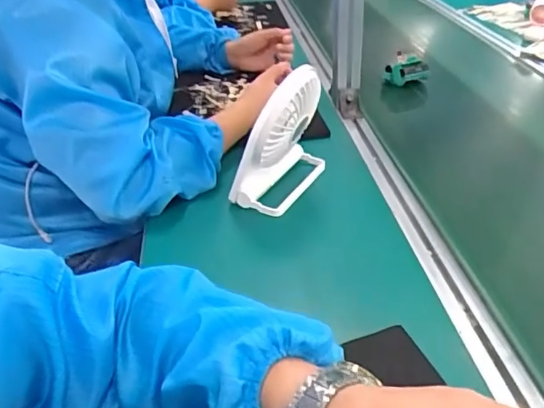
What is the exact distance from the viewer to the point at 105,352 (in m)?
0.35

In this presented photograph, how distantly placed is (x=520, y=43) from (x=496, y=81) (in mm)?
98

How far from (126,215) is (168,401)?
332 millimetres

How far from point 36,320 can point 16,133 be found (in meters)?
0.49

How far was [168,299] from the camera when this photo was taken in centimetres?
37.9

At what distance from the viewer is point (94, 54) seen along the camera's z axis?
63.9cm

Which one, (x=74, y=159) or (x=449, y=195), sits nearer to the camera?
(x=74, y=159)

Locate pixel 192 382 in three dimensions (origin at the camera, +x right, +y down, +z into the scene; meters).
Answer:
(-0.046, 0.105, 0.307)

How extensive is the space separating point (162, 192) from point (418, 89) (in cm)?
58.2

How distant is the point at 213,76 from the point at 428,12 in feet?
2.84

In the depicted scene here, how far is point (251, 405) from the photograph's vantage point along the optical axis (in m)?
0.31

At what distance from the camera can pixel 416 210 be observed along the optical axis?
63.3cm

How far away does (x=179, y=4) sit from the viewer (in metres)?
1.26

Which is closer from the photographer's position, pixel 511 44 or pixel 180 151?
pixel 180 151

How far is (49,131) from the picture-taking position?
602 mm

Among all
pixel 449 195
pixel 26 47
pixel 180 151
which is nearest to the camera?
pixel 26 47

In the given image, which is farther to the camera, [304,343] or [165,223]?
[165,223]

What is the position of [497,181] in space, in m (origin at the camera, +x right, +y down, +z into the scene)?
(0.342, -0.034, 0.762)

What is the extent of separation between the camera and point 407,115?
0.86 m

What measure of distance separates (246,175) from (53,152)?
0.22 metres

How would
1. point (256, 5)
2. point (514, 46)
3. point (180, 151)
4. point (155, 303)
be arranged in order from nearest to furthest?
point (155, 303) < point (180, 151) < point (514, 46) < point (256, 5)

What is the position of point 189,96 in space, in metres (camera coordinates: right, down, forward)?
(-0.148, -0.193, 0.944)

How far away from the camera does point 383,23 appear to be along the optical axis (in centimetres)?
146.3
